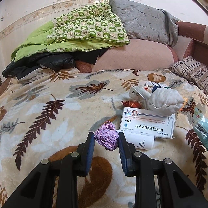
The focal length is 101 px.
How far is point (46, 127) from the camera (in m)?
0.20
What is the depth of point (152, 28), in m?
0.54
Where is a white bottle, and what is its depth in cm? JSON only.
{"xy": [141, 141], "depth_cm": 15.8}
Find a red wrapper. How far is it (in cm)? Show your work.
Pixel: (131, 104)
Edge pixels: (121, 102), (142, 105)
Size in pixels = sqrt((142 - 121)**2 + (105 - 102)**2) = 21 px
True size ~ 5.0 cm
Depth = focal length * true size / size in pixels = 101 * 5.0 / 21 = 24.0 cm
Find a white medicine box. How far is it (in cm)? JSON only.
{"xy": [146, 125], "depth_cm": 18.5}
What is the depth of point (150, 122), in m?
0.18
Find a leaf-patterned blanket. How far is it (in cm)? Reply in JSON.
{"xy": [41, 114], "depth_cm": 22.7}
